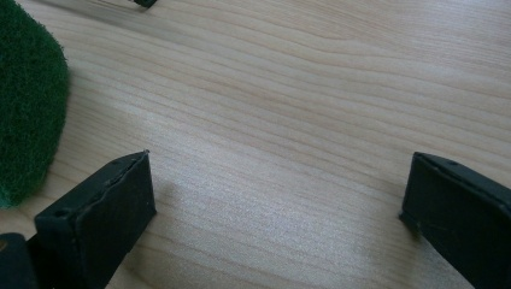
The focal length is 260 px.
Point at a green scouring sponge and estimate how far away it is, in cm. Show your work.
Location: (34, 76)
Edge pixels: (34, 21), (34, 190)
Apparent span = 190 - 21 = 169 px
Physical span ≈ 6.6 cm
Distance from the camera = focal length · physical span / apparent span = 260 · 6.6 / 169 = 10.2 cm
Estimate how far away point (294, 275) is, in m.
0.086
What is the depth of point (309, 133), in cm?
11.1
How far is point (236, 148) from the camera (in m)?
0.108
